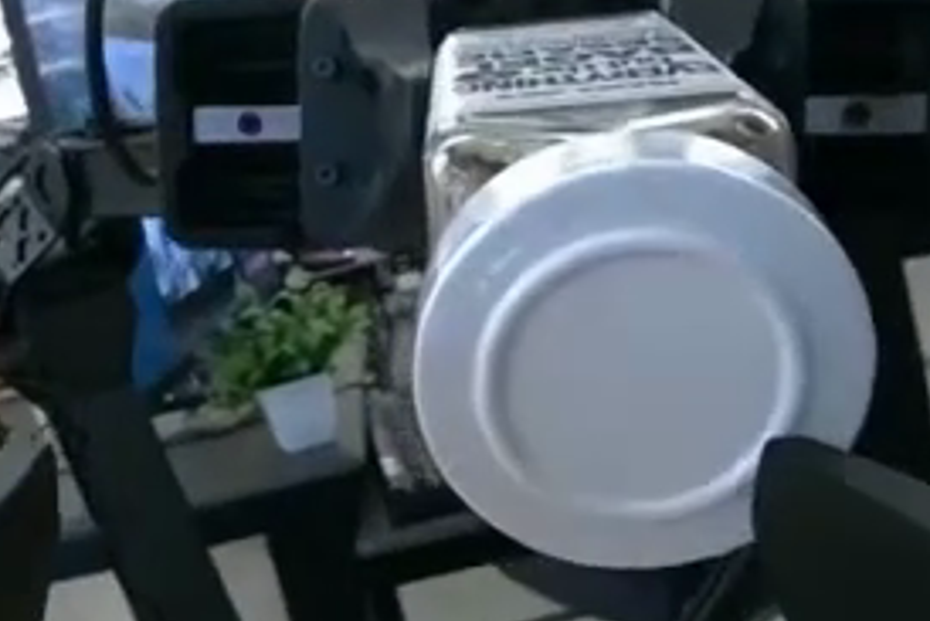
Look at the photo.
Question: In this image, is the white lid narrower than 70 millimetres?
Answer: yes

